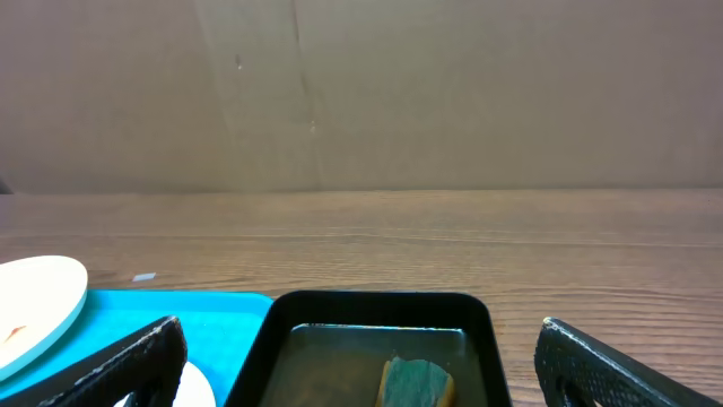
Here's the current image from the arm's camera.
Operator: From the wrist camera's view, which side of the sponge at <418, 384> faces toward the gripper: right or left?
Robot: left
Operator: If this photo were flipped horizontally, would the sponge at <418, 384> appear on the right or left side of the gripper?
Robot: left
